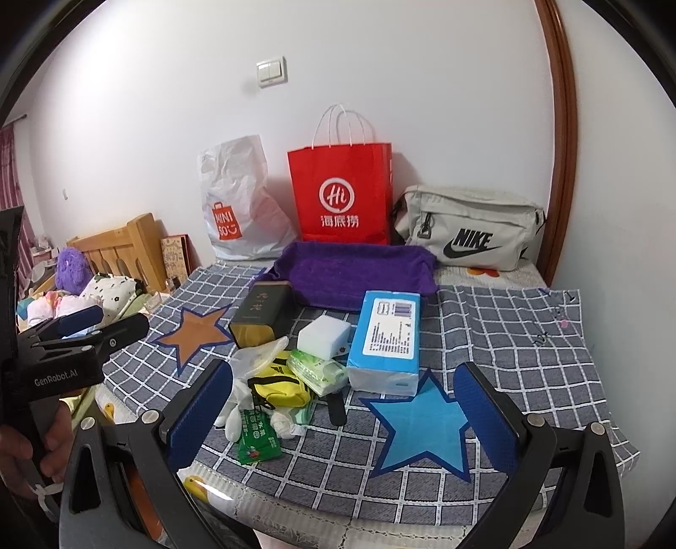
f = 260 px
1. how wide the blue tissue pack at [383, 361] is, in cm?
8.7 centimeters wide.
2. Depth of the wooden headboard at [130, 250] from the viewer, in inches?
Close to 35.8 inches.
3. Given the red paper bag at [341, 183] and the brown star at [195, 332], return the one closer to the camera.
the brown star
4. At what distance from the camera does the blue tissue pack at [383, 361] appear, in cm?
Approximately 30.5 centimeters.
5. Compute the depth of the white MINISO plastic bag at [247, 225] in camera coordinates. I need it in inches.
Maybe 23.2 inches.
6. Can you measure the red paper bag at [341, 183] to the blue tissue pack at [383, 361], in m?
Close to 0.422 meters.
